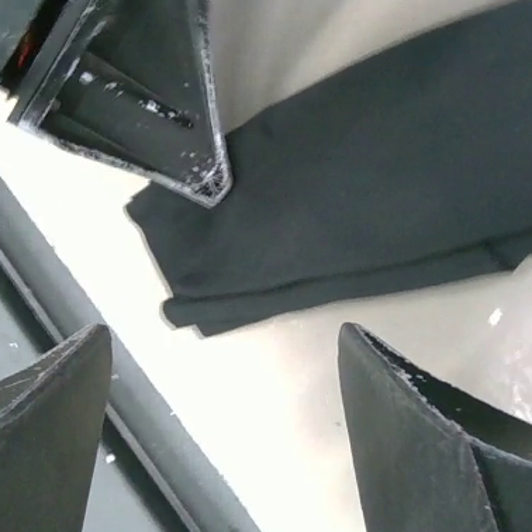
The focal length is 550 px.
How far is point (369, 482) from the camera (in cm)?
11.6
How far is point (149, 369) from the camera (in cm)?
23.9
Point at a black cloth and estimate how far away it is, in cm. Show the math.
Location: (521, 130)
Endpoints: (397, 47), (478, 275)
Span in pixels = √((478 - 397)² + (275 - 47)²) = 242 px
Physical span ≈ 8.4 cm
Distance from the camera = focal length · physical span / span in pixels = 550 · 8.4 / 242 = 19.1 cm
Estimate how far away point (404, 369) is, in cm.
10.9
